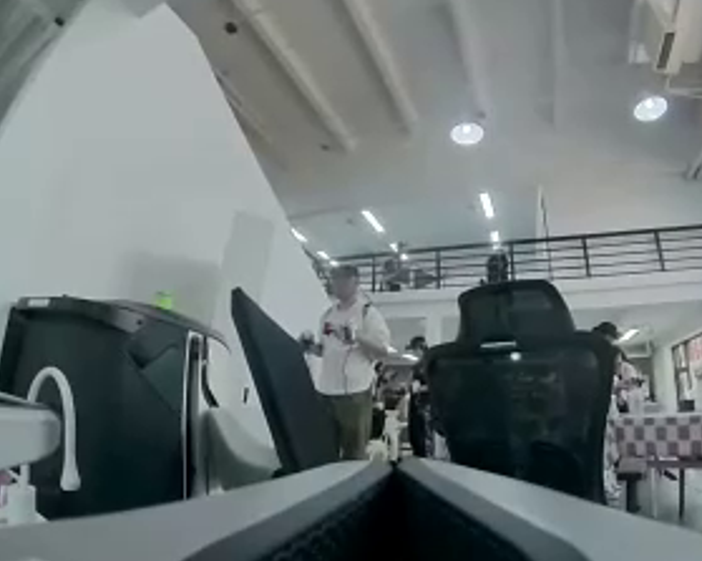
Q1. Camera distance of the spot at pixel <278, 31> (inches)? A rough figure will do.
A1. It's about 199 inches away.

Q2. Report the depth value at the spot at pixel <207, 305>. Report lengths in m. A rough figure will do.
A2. It's roughly 2.87 metres from the lens.

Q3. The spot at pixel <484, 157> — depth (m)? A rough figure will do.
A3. It's roughly 6.05 metres from the lens.

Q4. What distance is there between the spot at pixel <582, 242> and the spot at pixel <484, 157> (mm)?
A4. 2204 millimetres or so.

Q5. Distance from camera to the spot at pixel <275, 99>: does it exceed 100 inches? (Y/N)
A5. Y.

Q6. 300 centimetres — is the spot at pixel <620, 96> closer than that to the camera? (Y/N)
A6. N.

